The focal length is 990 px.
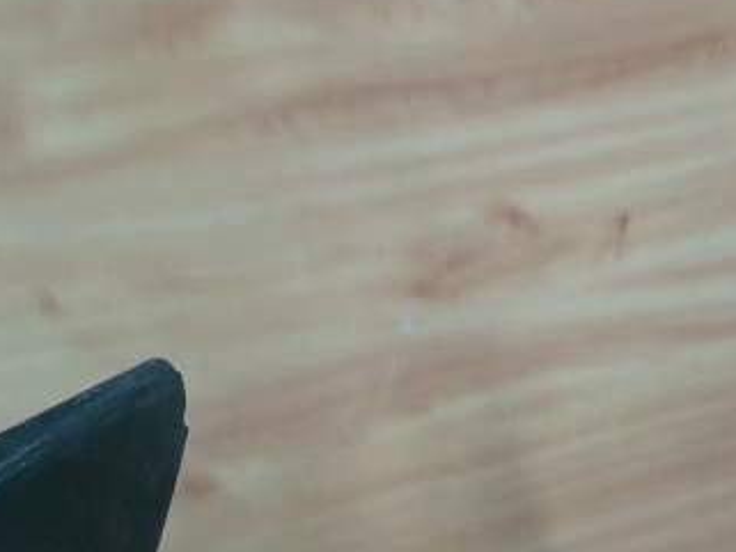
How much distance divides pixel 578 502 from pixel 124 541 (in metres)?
0.198

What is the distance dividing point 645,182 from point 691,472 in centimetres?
11.2

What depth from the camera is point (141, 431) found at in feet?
0.448

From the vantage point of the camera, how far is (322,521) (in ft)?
0.998

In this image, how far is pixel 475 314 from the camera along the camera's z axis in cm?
33.5

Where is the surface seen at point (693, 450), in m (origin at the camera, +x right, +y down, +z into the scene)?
(0.105, 0.056, 0.308)

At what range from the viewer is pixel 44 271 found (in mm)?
352

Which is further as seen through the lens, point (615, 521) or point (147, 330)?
point (147, 330)

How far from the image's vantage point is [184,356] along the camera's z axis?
33.4 cm

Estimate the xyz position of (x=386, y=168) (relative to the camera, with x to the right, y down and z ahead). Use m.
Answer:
(0.008, -0.040, 0.366)

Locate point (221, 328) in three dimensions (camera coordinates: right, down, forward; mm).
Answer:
(-47, 17, 338)

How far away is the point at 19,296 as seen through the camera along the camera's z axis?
0.348 metres

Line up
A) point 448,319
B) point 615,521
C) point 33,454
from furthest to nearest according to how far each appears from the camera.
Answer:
point 448,319, point 615,521, point 33,454

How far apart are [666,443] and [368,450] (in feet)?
0.313

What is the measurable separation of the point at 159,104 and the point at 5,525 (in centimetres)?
29.9

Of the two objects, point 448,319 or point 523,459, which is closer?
point 523,459

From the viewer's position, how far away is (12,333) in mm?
341

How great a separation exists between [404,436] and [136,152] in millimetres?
148

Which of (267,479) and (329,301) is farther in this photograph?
(329,301)

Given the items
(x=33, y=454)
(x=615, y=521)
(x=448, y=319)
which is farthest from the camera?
(x=448, y=319)

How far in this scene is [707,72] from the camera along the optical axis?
38.3 centimetres

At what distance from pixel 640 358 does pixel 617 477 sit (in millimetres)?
43

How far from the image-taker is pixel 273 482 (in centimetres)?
31.1
